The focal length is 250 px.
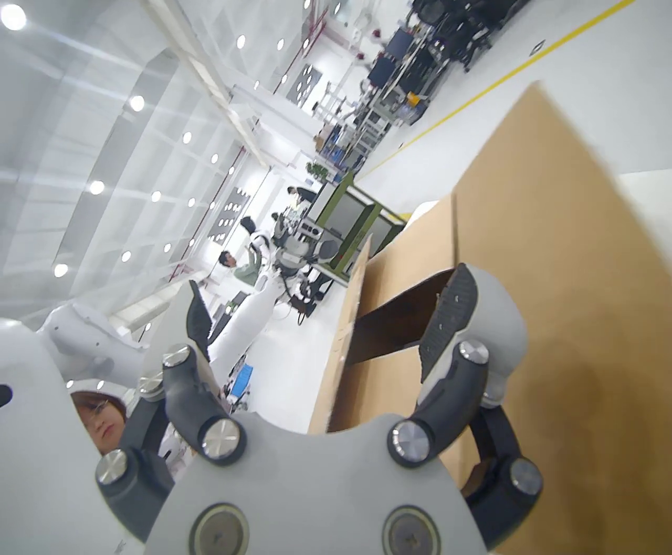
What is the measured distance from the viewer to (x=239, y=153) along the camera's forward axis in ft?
22.622

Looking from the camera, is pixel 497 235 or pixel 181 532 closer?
pixel 181 532

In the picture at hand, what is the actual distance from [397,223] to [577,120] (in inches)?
49.26

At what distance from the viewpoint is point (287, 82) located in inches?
246.35

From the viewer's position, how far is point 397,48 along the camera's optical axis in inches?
141.86

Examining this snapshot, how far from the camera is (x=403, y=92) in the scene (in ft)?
12.811

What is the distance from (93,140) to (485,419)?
18.722 ft

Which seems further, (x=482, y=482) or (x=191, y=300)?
(x=191, y=300)

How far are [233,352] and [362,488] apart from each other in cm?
61.4

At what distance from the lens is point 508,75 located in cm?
208.9

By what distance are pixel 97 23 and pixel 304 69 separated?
446.6 centimetres

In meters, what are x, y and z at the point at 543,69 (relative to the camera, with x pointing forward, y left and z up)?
(1.646, -1.571, 1.463)

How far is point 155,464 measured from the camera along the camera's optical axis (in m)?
0.063

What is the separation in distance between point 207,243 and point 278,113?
3.941 meters

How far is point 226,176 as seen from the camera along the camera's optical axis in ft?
22.783

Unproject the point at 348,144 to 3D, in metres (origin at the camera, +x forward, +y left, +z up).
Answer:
(5.760, -0.413, 2.890)

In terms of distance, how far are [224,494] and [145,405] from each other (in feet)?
0.145

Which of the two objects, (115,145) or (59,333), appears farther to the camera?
(115,145)

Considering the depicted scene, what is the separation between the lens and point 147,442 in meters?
0.066

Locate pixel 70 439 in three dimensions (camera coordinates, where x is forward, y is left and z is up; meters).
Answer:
(0.300, 0.351, -0.230)

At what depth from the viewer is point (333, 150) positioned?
5.923 metres

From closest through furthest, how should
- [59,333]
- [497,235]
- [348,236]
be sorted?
[497,235] → [59,333] → [348,236]

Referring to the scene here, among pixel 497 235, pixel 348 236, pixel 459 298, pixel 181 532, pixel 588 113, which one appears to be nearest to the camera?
pixel 181 532
